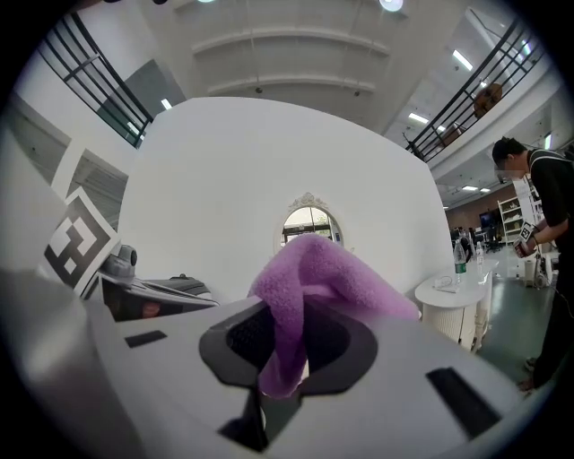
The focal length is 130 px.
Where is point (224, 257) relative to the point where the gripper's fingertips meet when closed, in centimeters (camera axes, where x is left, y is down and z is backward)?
(45.4, 16.3, -79.6)

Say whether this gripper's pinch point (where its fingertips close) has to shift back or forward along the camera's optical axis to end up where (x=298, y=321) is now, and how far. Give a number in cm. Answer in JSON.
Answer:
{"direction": "back", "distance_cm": 2.1}

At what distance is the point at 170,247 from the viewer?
90.7 centimetres

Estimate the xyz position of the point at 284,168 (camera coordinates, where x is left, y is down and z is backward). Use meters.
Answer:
(0.036, -0.484, -1.047)

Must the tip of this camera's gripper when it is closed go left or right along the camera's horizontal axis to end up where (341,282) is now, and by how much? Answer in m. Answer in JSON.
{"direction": "right", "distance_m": 0.042}

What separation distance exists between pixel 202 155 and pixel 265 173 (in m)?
0.69

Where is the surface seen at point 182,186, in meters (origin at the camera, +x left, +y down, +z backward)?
(0.958, -0.366, -1.007)

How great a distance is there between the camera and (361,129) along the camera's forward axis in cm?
119.6

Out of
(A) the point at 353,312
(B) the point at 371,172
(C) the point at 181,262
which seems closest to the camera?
(A) the point at 353,312

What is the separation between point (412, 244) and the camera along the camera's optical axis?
3.102 feet

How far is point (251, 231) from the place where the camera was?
3.086 feet

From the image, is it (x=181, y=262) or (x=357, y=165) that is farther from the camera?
(x=357, y=165)

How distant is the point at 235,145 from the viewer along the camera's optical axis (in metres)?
1.09

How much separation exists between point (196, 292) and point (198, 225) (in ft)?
1.75

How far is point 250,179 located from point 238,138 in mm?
514

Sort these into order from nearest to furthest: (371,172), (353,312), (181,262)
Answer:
1. (353,312)
2. (181,262)
3. (371,172)

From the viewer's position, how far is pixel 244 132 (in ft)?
3.72

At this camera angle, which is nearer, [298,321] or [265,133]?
[298,321]

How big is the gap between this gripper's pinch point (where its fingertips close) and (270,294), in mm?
26

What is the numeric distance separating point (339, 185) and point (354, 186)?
0.14 meters

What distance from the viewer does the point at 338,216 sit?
3.184ft

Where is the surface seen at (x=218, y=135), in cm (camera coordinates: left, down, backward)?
(71.5, -92.8, -112.5)

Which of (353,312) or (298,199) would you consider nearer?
(353,312)

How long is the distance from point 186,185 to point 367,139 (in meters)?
1.82

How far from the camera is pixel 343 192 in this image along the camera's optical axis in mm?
1015

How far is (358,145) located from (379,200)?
0.60 m

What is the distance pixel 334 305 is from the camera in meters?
0.08
